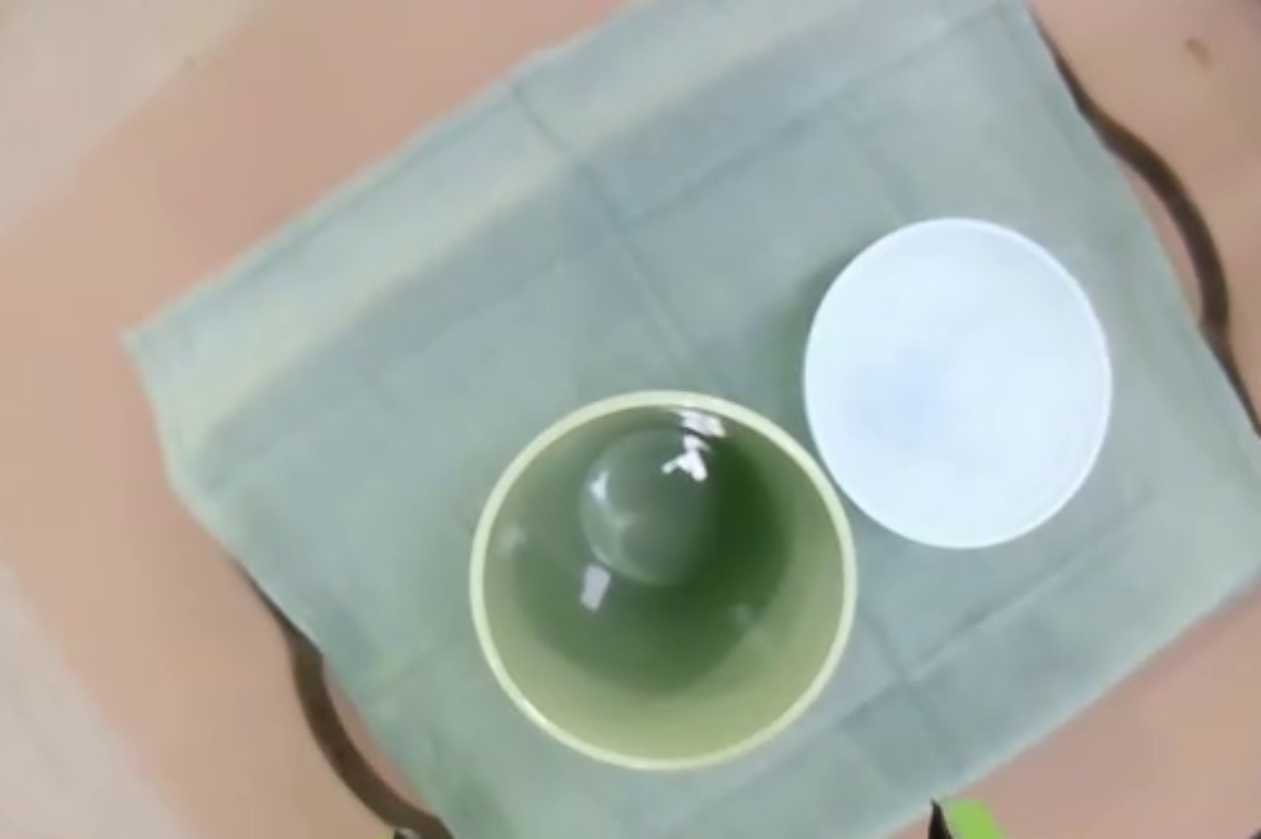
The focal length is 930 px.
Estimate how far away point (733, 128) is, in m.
0.33
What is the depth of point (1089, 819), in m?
0.38
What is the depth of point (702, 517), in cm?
33.2
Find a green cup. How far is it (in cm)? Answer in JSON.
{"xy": [662, 547], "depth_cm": 33.7}
